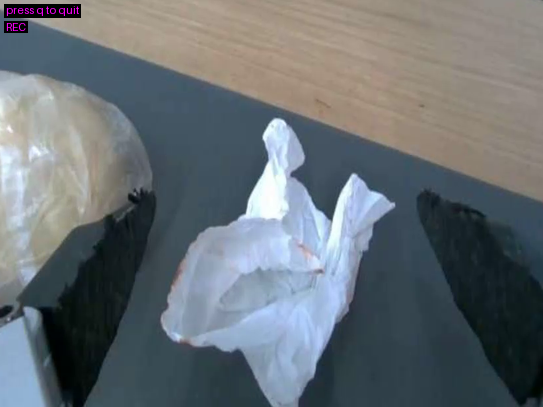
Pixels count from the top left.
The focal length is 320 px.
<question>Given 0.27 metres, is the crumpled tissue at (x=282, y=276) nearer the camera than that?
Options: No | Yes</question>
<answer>Yes</answer>
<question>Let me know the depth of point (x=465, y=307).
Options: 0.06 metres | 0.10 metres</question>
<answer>0.10 metres</answer>
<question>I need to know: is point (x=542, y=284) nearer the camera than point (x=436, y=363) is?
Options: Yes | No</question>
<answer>Yes</answer>
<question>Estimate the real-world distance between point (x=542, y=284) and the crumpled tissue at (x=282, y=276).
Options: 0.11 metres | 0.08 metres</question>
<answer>0.08 metres</answer>
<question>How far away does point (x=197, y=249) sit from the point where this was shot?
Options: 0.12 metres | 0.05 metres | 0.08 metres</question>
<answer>0.12 metres</answer>
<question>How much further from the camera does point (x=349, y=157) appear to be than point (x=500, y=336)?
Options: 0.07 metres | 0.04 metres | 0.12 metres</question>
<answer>0.12 metres</answer>
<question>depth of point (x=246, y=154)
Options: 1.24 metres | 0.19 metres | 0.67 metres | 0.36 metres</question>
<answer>0.19 metres</answer>
